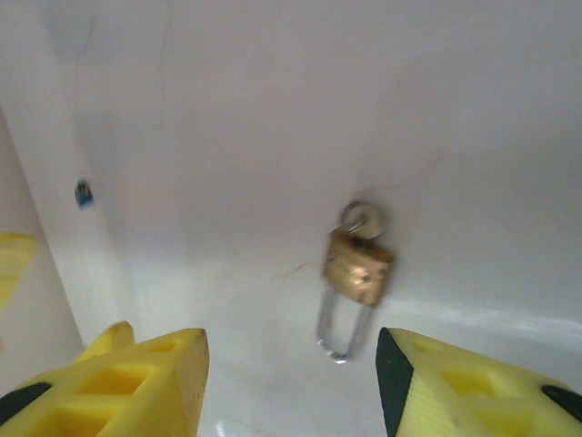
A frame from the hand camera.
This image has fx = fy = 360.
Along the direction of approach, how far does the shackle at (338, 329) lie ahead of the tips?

7.6 centimetres

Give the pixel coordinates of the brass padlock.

(358, 264)

